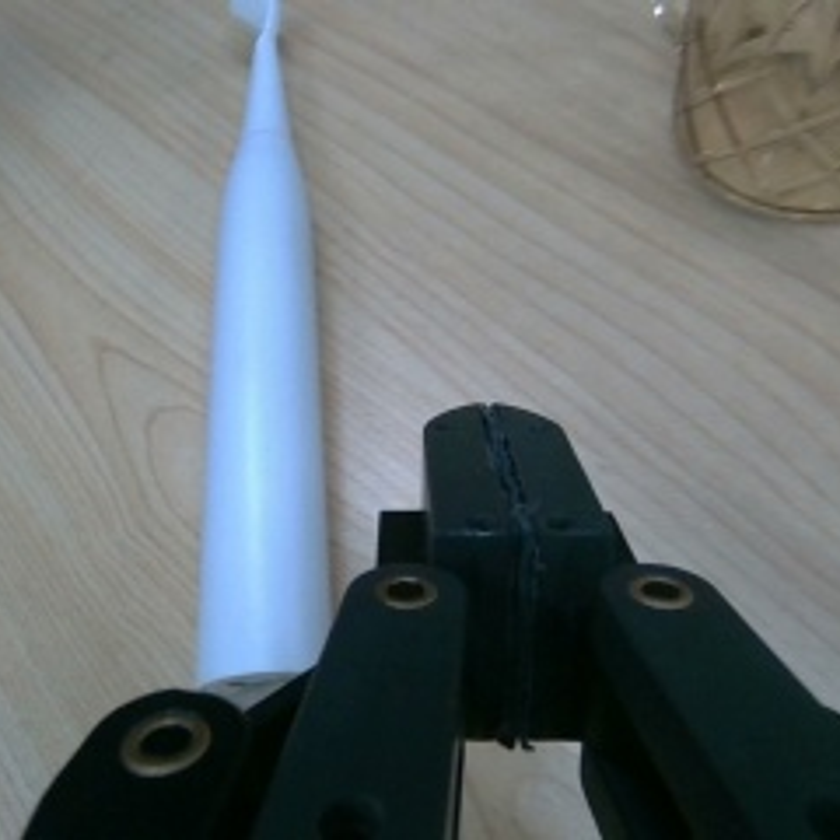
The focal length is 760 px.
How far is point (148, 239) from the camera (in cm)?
21.9
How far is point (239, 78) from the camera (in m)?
0.254
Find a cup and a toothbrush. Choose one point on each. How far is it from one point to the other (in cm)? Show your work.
Cup: pixel (834, 89), depth ≈ 16.7 cm
Toothbrush: pixel (267, 568), depth ≈ 14.7 cm
Difference in the image plane ≈ 15.8 cm
Depth difference = 16.7 − 14.7 = 2.0 cm
Distance = √(difference in the image plane² + depth difference²) = √(15.8² + 2.0²) = 15.9 cm
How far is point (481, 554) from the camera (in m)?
0.079
